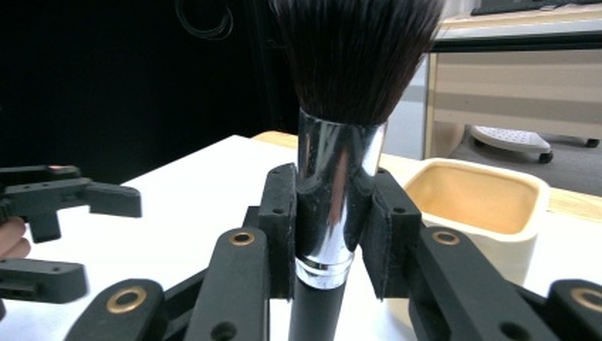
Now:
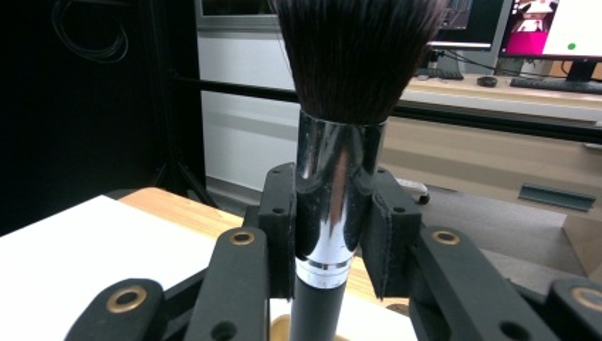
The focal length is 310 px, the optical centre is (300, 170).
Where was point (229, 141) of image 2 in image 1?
hidden
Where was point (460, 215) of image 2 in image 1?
[597, 173]
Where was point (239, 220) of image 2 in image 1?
hidden
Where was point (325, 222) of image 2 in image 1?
moved
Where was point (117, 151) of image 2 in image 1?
[228, 120]
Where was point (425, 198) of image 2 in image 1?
[547, 156]
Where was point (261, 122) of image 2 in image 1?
hidden
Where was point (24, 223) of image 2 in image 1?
hidden
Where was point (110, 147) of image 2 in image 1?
[222, 116]
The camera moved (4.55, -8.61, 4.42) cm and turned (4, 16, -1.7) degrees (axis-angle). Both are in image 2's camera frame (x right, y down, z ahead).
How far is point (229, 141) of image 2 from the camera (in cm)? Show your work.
Same point in image 1: hidden, so can't triangulate
Depth by eye ≈ 176.9 cm
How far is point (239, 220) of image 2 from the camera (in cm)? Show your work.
Same point in image 1: hidden, so can't triangulate
Depth by eye ≈ 54.3 cm
